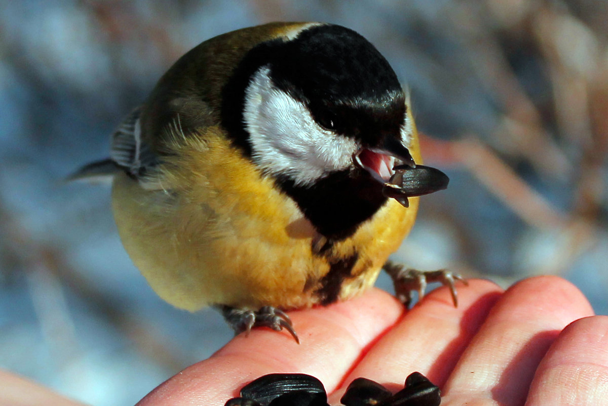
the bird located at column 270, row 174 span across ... 6 cm
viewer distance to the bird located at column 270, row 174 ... 15 cm
